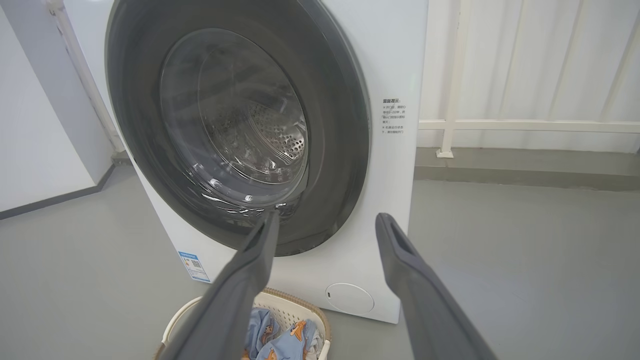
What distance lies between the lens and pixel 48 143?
1214mm

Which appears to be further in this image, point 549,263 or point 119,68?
point 549,263

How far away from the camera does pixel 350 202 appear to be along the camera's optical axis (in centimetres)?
34.4

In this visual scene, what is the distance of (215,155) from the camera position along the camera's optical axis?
0.495 metres

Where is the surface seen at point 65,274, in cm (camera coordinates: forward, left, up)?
(77.9, 82.6, -30.9)

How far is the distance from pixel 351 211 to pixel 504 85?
94.8cm

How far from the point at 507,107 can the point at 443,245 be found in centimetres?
63.2

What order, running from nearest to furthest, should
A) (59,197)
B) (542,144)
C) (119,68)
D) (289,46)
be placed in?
(289,46) < (119,68) < (542,144) < (59,197)

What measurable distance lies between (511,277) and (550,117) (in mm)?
690

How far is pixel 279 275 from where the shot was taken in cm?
55.3

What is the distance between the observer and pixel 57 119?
118.4 centimetres

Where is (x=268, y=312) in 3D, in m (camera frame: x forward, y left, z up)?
(0.484, 0.096, -0.259)

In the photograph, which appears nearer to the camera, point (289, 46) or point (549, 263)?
point (289, 46)

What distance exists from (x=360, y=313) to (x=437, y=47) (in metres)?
0.934

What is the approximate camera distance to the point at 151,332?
0.570 meters

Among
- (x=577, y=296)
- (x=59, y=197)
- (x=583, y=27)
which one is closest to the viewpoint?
(x=577, y=296)

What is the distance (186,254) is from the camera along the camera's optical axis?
0.633m

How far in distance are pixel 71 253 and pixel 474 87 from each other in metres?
1.641

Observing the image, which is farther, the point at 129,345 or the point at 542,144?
the point at 542,144

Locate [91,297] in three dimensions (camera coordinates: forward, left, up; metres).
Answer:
(0.683, 0.646, -0.335)

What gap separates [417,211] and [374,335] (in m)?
0.489

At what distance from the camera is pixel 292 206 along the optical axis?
0.422m

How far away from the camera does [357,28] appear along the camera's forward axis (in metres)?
0.285
